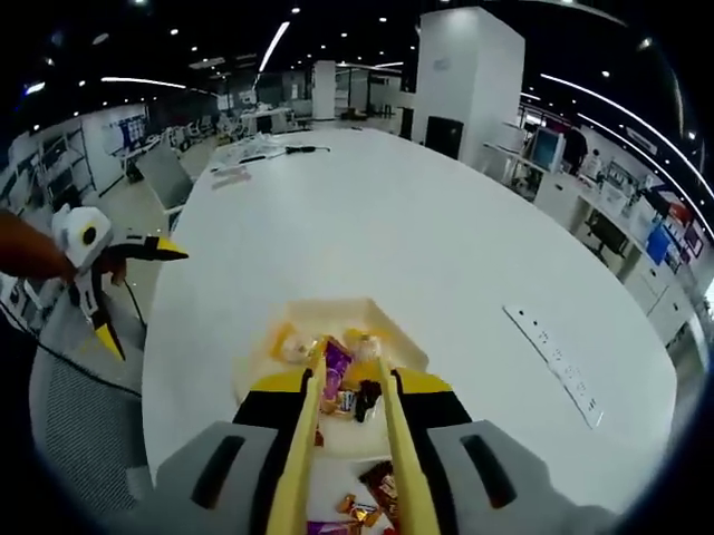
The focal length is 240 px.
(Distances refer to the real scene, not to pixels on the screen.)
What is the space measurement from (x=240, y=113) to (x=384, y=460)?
7.098 metres

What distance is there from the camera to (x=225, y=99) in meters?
4.474

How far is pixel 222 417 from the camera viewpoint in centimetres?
20.3

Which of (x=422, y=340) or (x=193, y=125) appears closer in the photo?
(x=422, y=340)

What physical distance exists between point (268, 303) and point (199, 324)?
0.388 feet

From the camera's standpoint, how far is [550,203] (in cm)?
149.5

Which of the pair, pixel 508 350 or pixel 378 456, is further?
pixel 508 350

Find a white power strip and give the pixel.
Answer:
(552, 349)

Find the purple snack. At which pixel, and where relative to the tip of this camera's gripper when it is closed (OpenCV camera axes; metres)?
[335,361], offset (-0.032, 0.045, 0.114)

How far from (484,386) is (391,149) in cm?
110.9

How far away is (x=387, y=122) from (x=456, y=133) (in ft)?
11.807

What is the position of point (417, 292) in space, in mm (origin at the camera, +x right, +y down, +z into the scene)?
(102, 38, 366)

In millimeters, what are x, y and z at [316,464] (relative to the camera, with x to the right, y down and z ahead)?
(-39, 201, 178)

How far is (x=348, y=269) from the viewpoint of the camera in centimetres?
40.1

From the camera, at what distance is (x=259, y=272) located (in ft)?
1.269

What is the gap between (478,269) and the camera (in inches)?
16.31

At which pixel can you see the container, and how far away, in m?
(385, 317), 0.289 m

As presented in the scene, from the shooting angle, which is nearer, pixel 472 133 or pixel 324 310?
pixel 324 310

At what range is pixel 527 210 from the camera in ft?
2.194

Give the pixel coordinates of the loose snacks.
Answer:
(359,508)

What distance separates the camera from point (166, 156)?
103.0 cm
